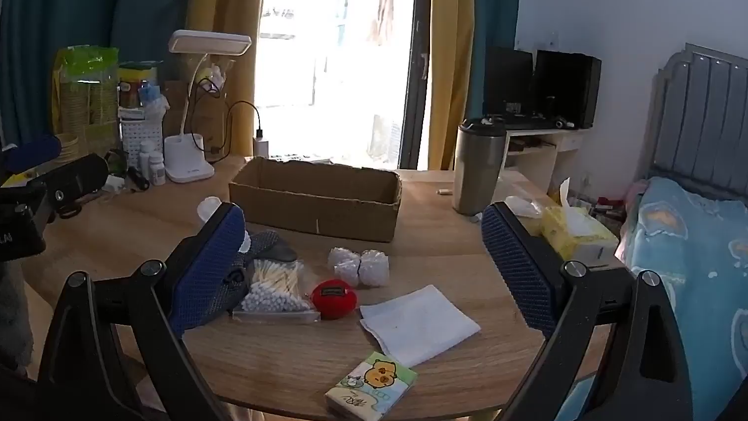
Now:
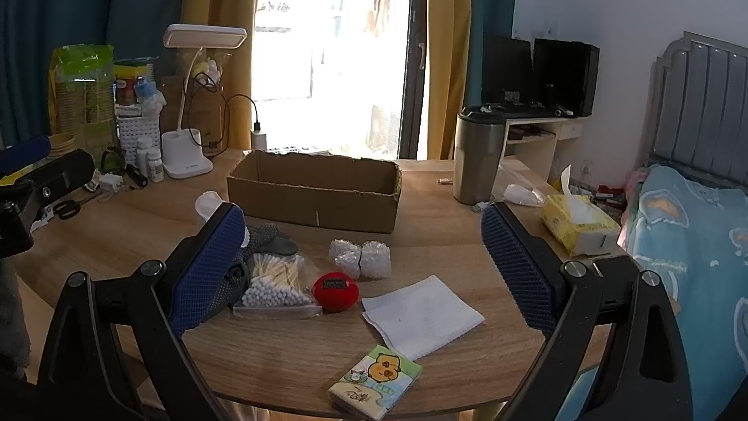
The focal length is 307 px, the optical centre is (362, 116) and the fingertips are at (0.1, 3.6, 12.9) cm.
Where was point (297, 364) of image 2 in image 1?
[294, 368]
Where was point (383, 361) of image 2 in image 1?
[380, 367]
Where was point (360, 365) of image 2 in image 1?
[356, 371]
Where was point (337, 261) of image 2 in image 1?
[336, 269]
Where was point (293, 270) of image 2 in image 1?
[292, 277]
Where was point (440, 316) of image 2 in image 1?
[437, 325]
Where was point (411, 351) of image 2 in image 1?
[408, 358]
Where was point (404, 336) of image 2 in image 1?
[400, 344]
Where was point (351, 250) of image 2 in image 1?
[351, 259]
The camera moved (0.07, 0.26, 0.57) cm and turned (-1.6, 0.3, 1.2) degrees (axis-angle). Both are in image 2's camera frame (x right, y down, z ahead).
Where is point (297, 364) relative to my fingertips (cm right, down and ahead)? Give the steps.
Match in image 1: (294, 368)
Lens distortion: too large to triangulate
Depth ≈ 19.9 cm
Right of the camera ≈ -5.7 cm
Down from the camera ≈ 21.7 cm
Offset = (right, down, depth) − fingertips = (-5.7, 21.7, 19.9) − (0.1, 3.6, 12.9) = (-5.8, 18.1, 7.0) cm
If I closed now, would that point be between the fingertips? no
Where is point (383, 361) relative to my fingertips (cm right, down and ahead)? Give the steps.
Match in image 1: (380, 367)
Lens distortion: too large to triangulate
Depth ≈ 18.7 cm
Right of the camera ≈ 1.7 cm
Down from the camera ≈ 19.6 cm
Offset = (right, down, depth) − fingertips = (1.7, 19.6, 18.7) − (0.1, 3.6, 12.9) = (1.6, 16.0, 5.8) cm
If I closed now, would that point be between the fingertips? no
